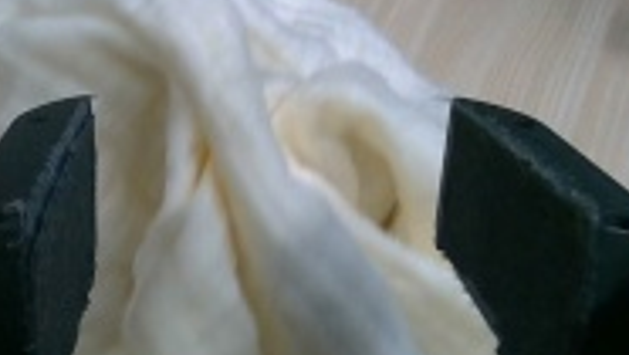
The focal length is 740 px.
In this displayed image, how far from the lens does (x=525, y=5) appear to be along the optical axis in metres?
0.270

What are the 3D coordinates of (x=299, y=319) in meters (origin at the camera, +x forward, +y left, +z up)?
(0.117, 0.003, -0.022)

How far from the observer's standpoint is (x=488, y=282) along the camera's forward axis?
0.096m

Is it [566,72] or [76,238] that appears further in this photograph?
[566,72]

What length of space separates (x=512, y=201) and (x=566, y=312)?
0.015 m

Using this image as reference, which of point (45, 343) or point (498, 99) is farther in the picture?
point (498, 99)

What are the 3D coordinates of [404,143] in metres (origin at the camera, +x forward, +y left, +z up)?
(0.169, -0.019, 0.008)

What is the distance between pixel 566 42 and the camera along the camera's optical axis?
10.35 inches

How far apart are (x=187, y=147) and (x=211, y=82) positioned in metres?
0.013

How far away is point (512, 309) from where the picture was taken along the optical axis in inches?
3.55

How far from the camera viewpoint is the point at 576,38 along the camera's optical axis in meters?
0.265

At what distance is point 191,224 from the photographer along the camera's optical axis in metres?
0.122

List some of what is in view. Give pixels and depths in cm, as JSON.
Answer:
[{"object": "cloth", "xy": [235, 123], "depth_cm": 12.9}]

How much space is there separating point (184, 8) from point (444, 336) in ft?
0.285

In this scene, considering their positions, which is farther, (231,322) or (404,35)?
(404,35)

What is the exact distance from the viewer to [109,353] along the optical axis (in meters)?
0.166

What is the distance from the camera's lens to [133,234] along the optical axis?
16.5cm

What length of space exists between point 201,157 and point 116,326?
5.6cm
